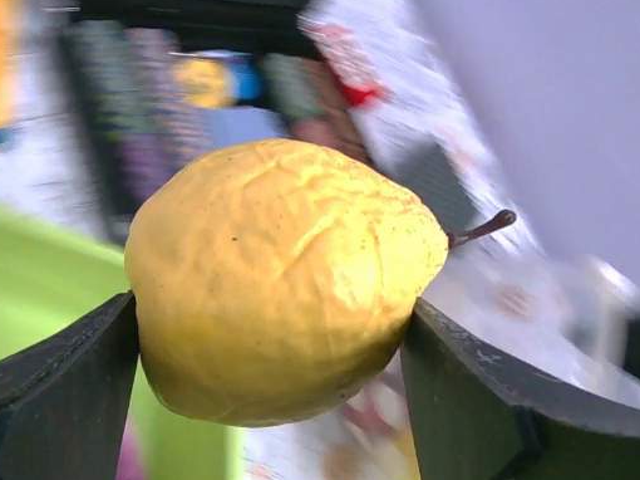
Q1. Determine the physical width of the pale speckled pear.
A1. 6.9 centimetres

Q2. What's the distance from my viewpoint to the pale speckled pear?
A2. 11.3 centimetres

